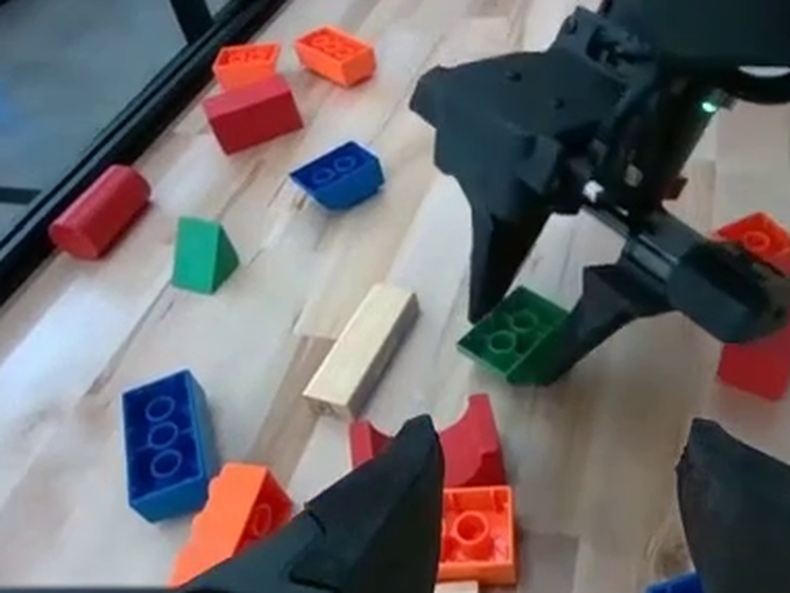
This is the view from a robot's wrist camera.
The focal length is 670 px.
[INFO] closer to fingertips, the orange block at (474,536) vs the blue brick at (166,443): the orange block
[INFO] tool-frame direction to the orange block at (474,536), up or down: down
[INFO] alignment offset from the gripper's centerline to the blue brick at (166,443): 15.6 cm left / 8.7 cm down
